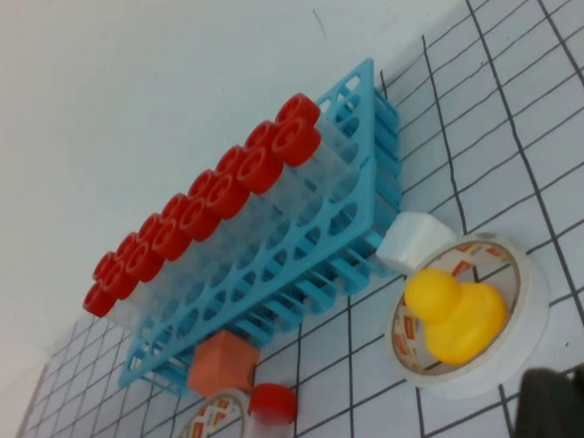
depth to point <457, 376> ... 30.8 cm
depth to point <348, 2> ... 53.6 cm
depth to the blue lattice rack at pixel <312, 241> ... 40.8 cm
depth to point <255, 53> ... 56.7 cm
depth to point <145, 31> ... 55.7 cm
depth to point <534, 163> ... 37.1 cm
